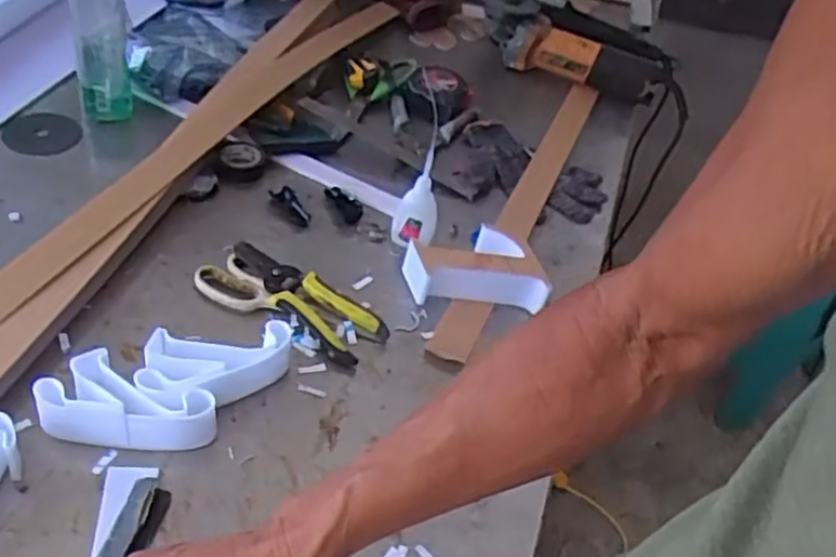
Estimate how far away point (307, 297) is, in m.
0.715
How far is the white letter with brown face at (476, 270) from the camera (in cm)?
77.1
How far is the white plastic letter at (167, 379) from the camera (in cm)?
62.4
